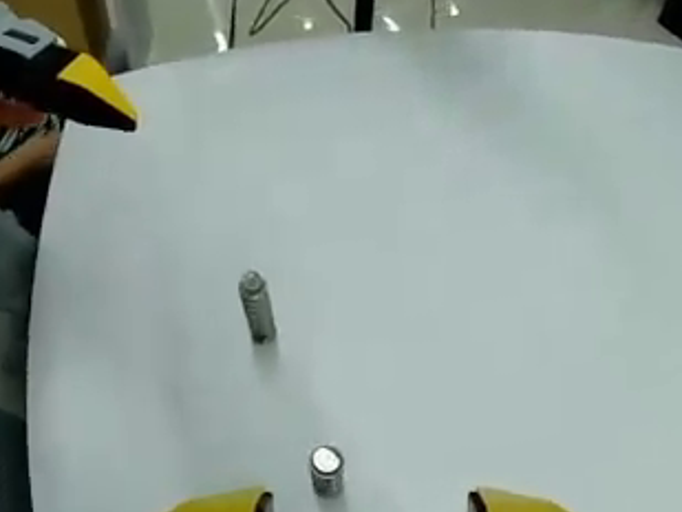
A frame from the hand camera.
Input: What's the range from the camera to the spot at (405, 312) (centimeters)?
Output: 30.4 cm
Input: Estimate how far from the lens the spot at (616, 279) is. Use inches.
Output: 13.0 in
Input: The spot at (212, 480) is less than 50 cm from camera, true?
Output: yes
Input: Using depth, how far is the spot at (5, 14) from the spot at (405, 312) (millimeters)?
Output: 306 mm
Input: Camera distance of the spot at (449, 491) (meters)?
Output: 0.229 m
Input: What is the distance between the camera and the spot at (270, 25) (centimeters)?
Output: 236.2 cm
